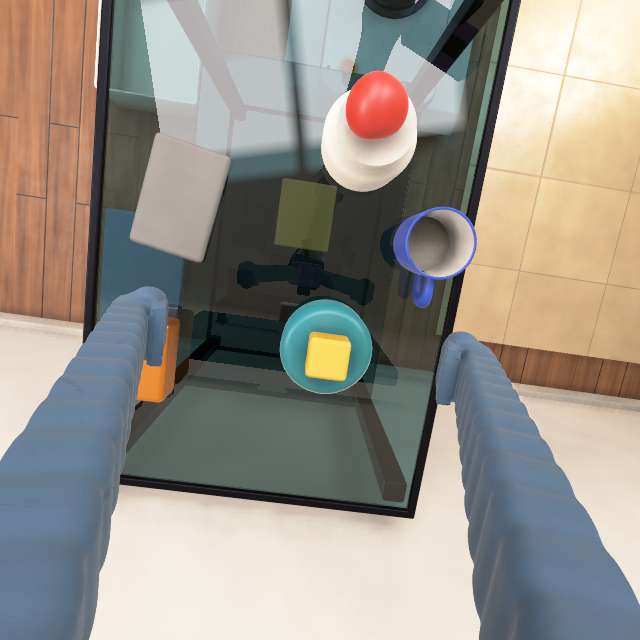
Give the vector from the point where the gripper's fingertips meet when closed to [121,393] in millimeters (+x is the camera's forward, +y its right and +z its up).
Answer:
(-170, -52, -8)

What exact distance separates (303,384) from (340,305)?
10.3 cm

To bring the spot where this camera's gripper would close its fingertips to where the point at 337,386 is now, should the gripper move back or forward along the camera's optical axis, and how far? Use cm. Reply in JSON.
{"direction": "forward", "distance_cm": 19.7}

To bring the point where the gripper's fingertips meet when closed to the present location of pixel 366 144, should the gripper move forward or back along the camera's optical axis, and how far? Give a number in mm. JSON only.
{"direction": "forward", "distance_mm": 103}

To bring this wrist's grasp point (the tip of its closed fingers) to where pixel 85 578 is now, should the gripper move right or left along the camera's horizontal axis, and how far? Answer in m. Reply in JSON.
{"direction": "left", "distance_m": 0.031}

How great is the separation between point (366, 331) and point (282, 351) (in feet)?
0.332

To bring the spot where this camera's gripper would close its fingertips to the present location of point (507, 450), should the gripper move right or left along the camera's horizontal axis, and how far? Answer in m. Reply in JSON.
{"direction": "right", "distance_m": 0.069}

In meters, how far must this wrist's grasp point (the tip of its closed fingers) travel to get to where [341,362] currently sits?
0.157

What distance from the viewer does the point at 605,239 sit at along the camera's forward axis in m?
1.380

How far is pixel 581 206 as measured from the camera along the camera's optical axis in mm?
1360

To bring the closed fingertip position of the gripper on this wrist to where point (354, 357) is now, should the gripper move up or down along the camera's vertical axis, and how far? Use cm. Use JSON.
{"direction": "down", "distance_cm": 2.8}

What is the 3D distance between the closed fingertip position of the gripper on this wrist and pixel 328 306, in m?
0.189

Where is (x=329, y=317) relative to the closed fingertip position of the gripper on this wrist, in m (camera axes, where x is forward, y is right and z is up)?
(0.182, 0.021, 0.018)

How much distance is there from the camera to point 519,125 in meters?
1.310

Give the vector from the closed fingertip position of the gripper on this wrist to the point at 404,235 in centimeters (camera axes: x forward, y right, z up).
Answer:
(15.3, 10.1, 10.7)

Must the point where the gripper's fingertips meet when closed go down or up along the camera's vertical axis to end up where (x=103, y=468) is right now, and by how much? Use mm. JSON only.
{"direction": "down", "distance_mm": 18}

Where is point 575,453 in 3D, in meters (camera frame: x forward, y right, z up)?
(0.978, 0.592, -0.309)

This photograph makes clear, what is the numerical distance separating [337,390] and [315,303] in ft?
0.351

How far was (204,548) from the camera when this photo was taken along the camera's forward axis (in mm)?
513

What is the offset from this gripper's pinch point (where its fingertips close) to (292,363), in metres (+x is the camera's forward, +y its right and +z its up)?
(0.190, -0.022, -0.035)
